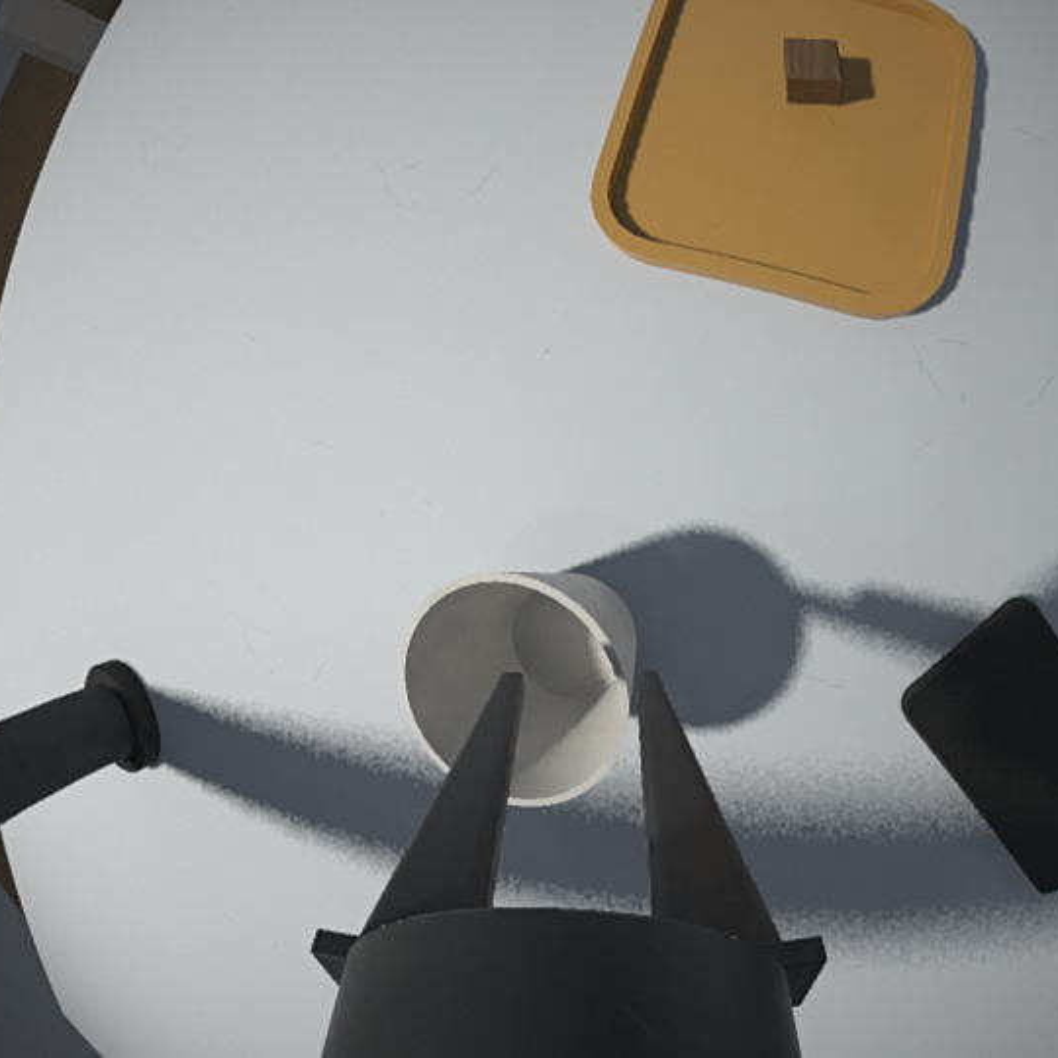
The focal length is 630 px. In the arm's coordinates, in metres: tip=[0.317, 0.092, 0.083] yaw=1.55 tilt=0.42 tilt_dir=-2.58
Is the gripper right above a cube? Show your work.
Cube: at (812, 71)
Where the gripper would land: (612, 644)
Error right in the picture ≈ 0.082 m
Error up in the picture ≈ 0.230 m
Picture right, in the arm's axes = (cos(yaw), sin(yaw)) = (cos(1.55), sin(1.55)) = (0.021, 1.000)
Picture up, in the arm's axes = (-sin(yaw), cos(yaw)) = (-1.000, 0.021)
Move = error right × picture right + error up × picture up = 0.082 × (0.021, 1.000) + 0.230 × (-1.000, 0.021) = (-0.228, 0.087) m
New position = tip + move = (0.317, 0.092) + (-0.228, 0.087) = (0.089, 0.179) m
Length of the move = √((-0.228)² + 0.087²) = 0.244 m
Lined up (within 0.02 m)? 0.244 ≥ 0.02, so no
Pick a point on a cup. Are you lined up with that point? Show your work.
Cup: at (551, 661)
Where the gripper would land: (612, 644)
Error right in the picture ≈ -0.041 m
Error up in the picture ≈ -0.025 m
Picture right, in the arm's axes = (cos(yaw), sin(yaw)) = (cos(1.55), sin(1.55)) = (0.021, 1.000)
Picture up, in the arm's axes = (-sin(yaw), cos(yaw)) = (-1.000, 0.021)
Move = error right × picture right + error up × picture up = -0.041 × (0.021, 1.000) + (-0.025) × (-1.000, 0.021) = (0.024, -0.042) m
New position = tip + move = (0.317, 0.092) + (0.024, -0.042) = (0.341, 0.050) m
Length of the move = √(0.024² + (-0.042)²) = 0.048 m
Lined up (within 0.02 m)? 0.048 ≥ 0.02, so no
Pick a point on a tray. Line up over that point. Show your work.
Tray: at (792, 169)
Where the gripper would land: (612, 644)
Error right in the picture ≈ 0.070 m
Error up in the picture ≈ 0.191 m
Picture right, in the arm's axes = (cos(yaw), sin(yaw)) = (cos(1.55), sin(1.55)) = (0.021, 1.000)
Picture up, in the arm's axes = (-sin(yaw), cos(yaw)) = (-1.000, 0.021)
Move = error right × picture right + error up × picture up = 0.070 × (0.021, 1.000) + 0.191 × (-1.000, 0.021) = (-0.190, 0.074) m
New position = tip + move = (0.317, 0.092) + (-0.190, 0.074) = (0.127, 0.166) m
Length of the move = √((-0.190)² + 0.074²) = 0.204 m
Lined up before the move (within 0.02 m)? 0.204 ≥ 0.02, so no
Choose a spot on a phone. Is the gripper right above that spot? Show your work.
Phone: at (1029, 745)
Where the gripper would land: (612, 644)
Error right in the picture ≈ 0.179 m
Error up in the picture ≈ -0.060 m
Picture right, in the arm's axes = (cos(yaw), sin(yaw)) = (cos(1.55), sin(1.55)) = (0.021, 1.000)
Picture up, in the arm's axes = (-sin(yaw), cos(yaw)) = (-1.000, 0.021)
Move = error right × picture right + error up × picture up = 0.179 × (0.021, 1.000) + (-0.060) × (-1.000, 0.021) = (0.064, 0.178) m
New position = tip + move = (0.317, 0.092) + (0.064, 0.178) = (0.381, 0.270) m
Length of the move = √(0.064² + 0.178²) = 0.189 m
Lined up (within 0.02 m)? 0.189 ≥ 0.02, so no
